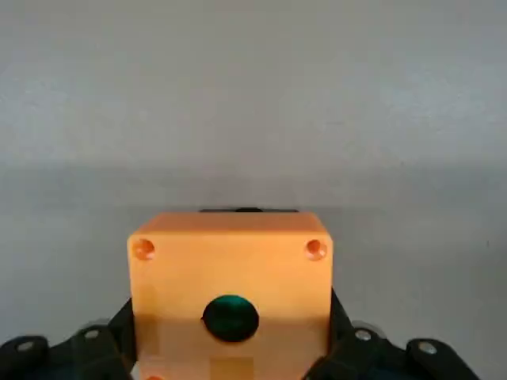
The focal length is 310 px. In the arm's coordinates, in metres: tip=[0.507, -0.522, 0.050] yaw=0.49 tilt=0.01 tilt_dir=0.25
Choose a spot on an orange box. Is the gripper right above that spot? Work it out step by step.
Orange box: at (270, 259)
Spot straight below the gripper: (238, 293)
Error right in the picture ≈ 0.015 m
Error up in the picture ≈ 0.032 m
Picture right, in the arm's axes = (cos(yaw), sin(yaw)) = (cos(0.49), sin(0.49)) = (0.882, 0.471)
Picture up, in the arm's axes = (-sin(yaw), cos(yaw)) = (-0.471, 0.882)
Move = error right × picture right + error up × picture up = 0.015 × (0.882, 0.471) + 0.032 × (-0.471, 0.882) = (-0.002, 0.035) m
Target = tip + move = (0.507, -0.522) + (-0.002, 0.035) = (0.505, -0.487) m
Length of the move = √((-0.002)² + 0.035²) = 0.035 m
Lined up (within 0.02 m)? 0.035 ≥ 0.02, so no
